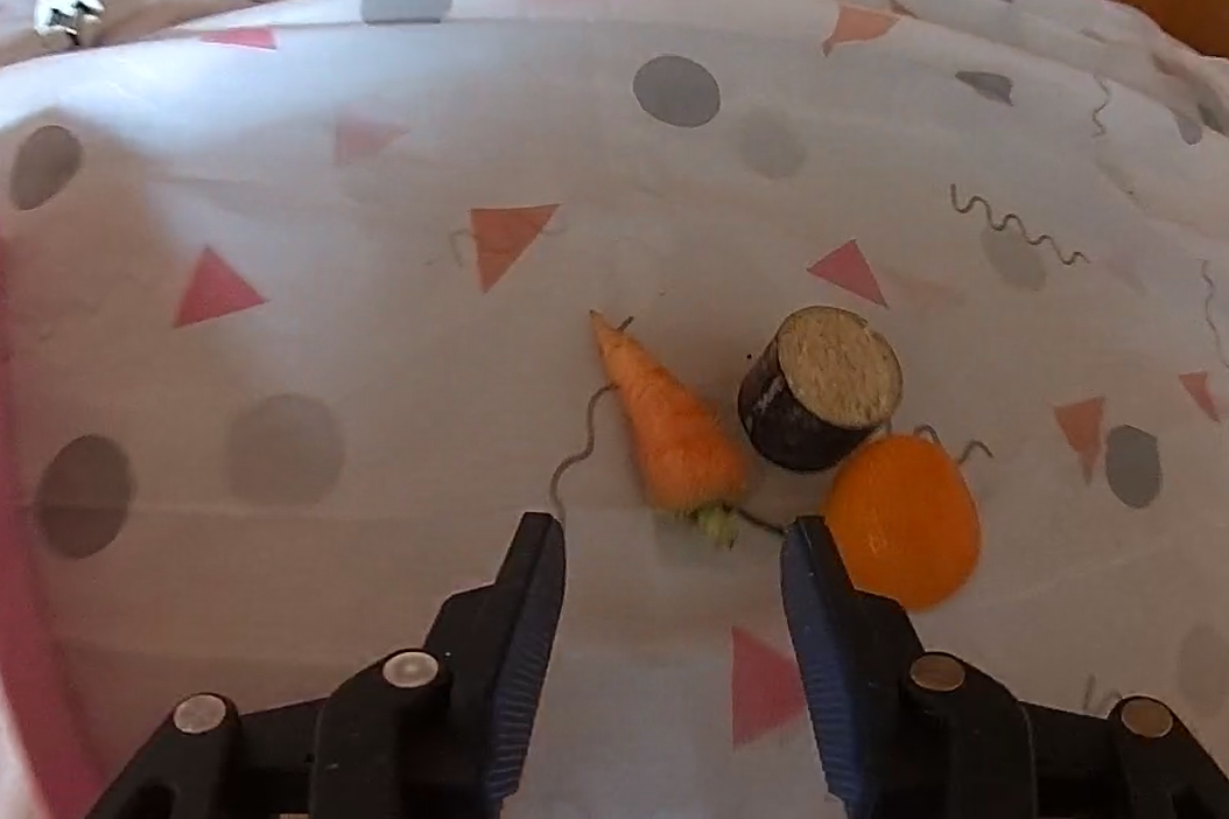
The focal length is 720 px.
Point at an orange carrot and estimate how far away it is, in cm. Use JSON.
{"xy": [690, 467], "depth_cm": 15.5}
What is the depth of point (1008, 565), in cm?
17.7
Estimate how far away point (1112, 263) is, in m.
0.262
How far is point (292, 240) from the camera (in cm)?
17.6
